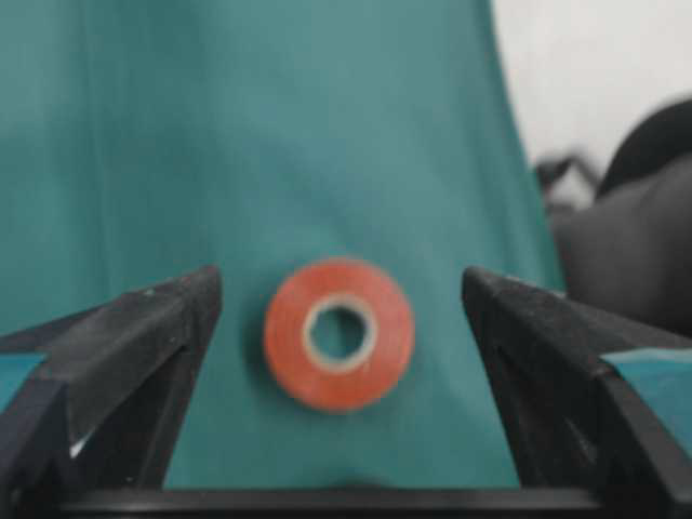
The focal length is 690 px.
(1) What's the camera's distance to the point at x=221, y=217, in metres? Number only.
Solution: 0.363
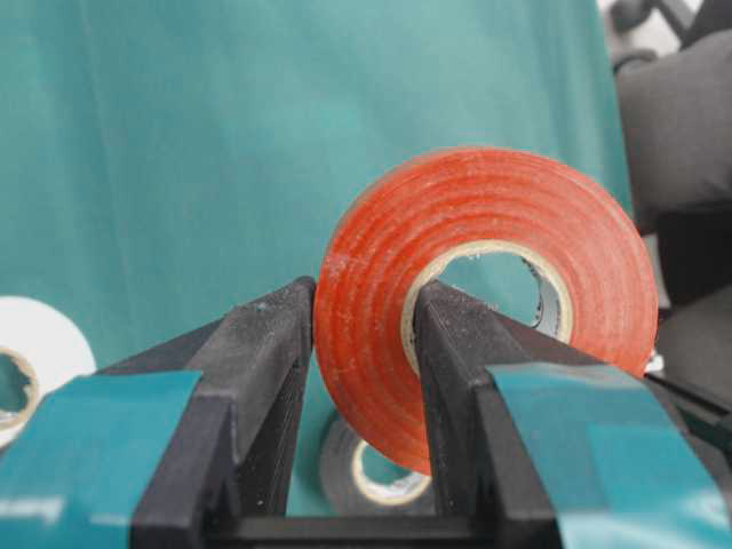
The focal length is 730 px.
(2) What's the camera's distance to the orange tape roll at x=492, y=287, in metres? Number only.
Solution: 0.352
